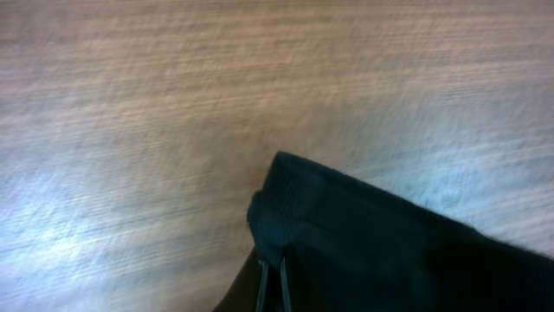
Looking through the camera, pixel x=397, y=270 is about 10.4 cm away.
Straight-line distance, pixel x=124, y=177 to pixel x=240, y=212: 4.4 cm.
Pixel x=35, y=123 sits 9.8 cm from the camera.
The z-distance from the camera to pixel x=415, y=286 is 10.4 cm.
